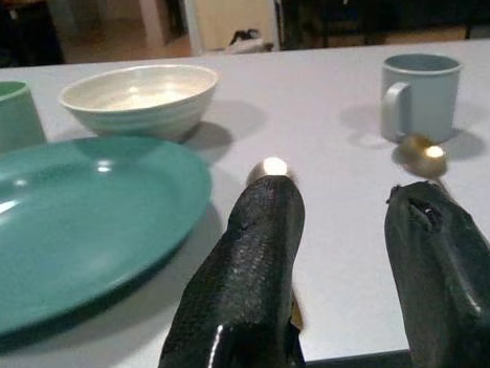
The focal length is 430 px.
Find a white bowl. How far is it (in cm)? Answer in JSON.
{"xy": [139, 98], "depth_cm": 49.6}
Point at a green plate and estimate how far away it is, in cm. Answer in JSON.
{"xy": [65, 225], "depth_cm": 31.4}
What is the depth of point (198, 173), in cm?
32.8
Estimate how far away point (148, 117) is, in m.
0.38
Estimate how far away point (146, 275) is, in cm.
26.6
